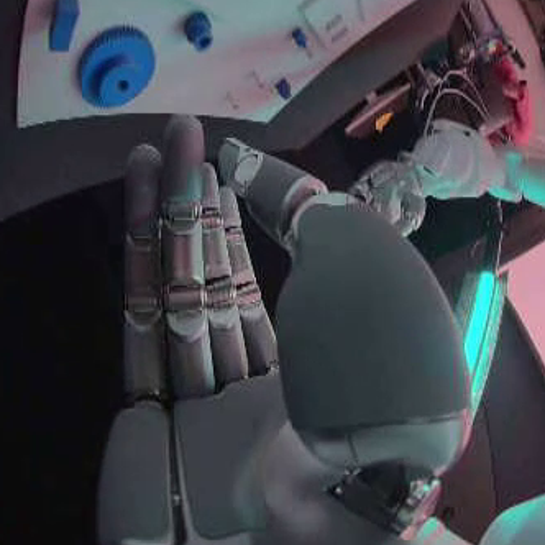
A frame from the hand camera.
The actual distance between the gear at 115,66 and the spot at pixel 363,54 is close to 42 centimeters.
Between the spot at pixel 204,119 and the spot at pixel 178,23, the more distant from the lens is the spot at pixel 204,119.
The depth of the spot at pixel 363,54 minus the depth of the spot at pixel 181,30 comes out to 19 centimeters.
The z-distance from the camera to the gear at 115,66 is 10 centimeters.
